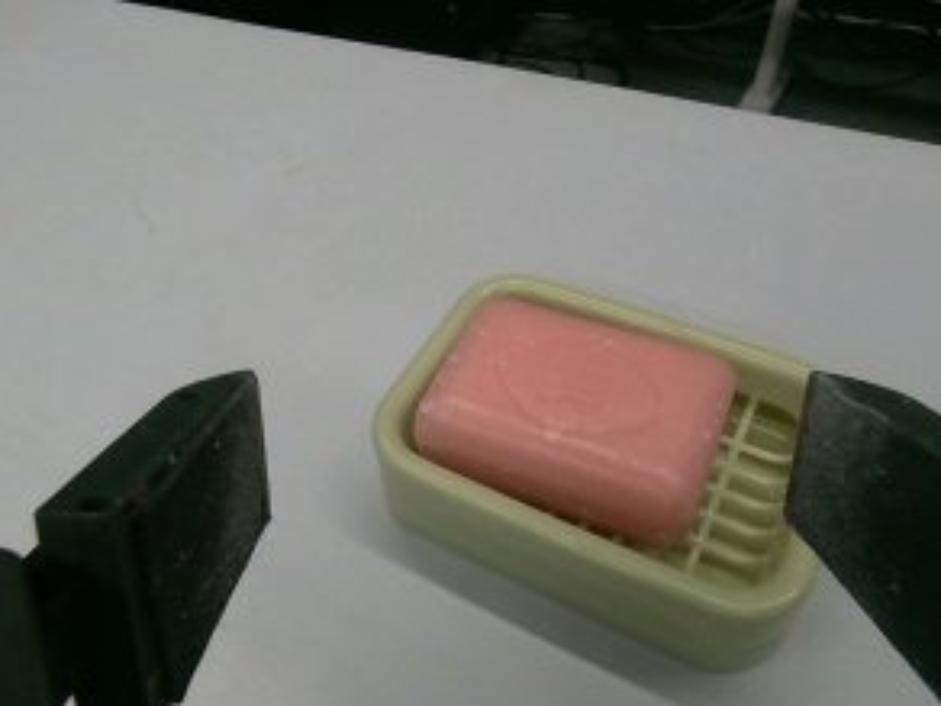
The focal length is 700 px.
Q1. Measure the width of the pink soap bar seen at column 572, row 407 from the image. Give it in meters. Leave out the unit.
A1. 0.074

